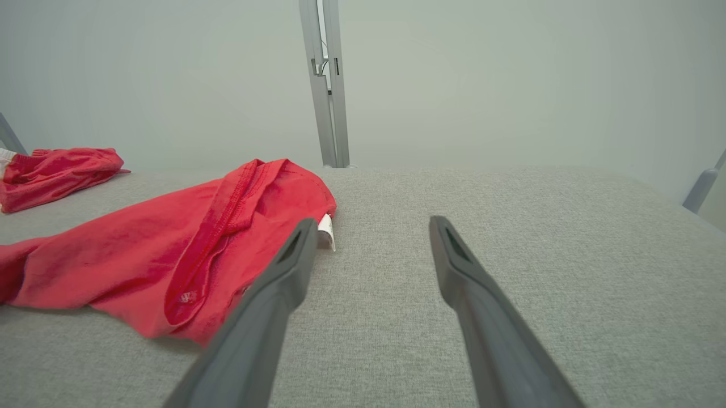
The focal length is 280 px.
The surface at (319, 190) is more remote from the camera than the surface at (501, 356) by 9 inches.
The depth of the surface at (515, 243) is 11 inches.
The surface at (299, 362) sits 7 inches from the camera.
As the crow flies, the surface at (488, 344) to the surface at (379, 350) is 6 inches.
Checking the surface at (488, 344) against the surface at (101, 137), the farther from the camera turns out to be the surface at (101, 137).
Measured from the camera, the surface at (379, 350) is 7 inches away.
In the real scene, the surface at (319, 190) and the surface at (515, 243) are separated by 8 inches, point to point.
